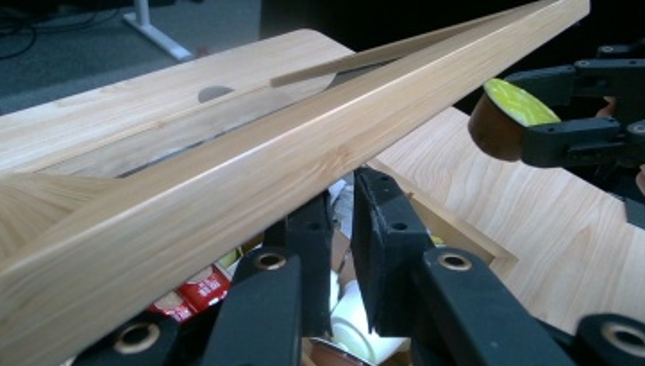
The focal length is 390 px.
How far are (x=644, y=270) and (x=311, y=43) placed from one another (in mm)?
478

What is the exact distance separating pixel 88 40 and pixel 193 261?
2055 mm

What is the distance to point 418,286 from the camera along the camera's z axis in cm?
7.4

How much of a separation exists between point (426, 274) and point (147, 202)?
48mm

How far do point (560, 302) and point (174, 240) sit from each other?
366 mm

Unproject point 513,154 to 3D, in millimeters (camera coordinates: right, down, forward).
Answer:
(106, -16, 221)

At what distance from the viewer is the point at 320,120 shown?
0.251 ft

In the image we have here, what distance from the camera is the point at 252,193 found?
0.224 feet

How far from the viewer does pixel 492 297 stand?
0.203 ft

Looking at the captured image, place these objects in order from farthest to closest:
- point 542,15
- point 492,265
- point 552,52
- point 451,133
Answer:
point 552,52, point 451,133, point 492,265, point 542,15

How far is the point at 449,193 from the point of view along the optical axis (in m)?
0.406

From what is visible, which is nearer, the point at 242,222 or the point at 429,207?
the point at 242,222

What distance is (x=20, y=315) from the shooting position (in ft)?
0.150

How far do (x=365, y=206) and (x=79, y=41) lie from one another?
2040 millimetres

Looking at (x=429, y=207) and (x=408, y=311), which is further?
(x=429, y=207)

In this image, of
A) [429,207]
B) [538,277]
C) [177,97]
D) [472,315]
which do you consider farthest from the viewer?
[177,97]

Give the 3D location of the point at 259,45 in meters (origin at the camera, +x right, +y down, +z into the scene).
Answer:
(-0.090, -0.197, 0.548)

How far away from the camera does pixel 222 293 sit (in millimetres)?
191

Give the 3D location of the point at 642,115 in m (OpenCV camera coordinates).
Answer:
(0.193, -0.041, 0.244)

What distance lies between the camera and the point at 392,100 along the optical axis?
92mm

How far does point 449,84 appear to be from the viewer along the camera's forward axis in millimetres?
113

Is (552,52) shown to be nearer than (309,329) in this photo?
No

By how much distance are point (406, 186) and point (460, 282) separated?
0.223 meters
